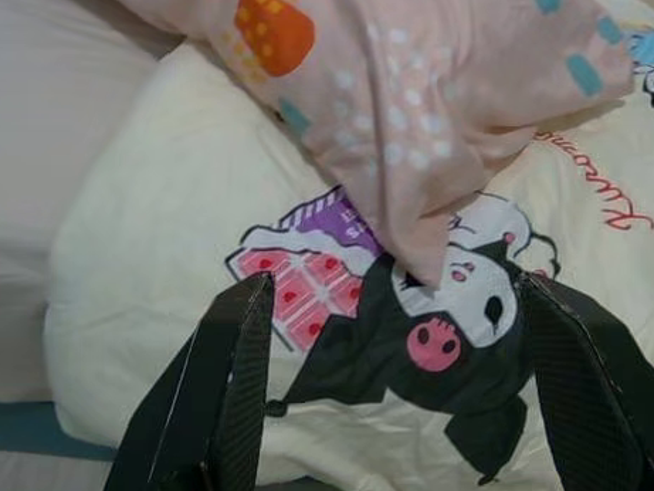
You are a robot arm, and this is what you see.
**Find the distance between the spot at pixel column 121, row 358 and the spot at pixel column 193, row 50. Use mm. Roughly is fine. Answer in JSON.**
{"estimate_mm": 274}

**In this picture, how far from the camera is the spot at pixel column 590, row 56, in mm? Roughly is fine. Answer in JSON.**
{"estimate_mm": 558}

**Depth reading at the spot at pixel column 254, row 358, in mm? Roughly is fine. Answer in JSON.**
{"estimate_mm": 96}

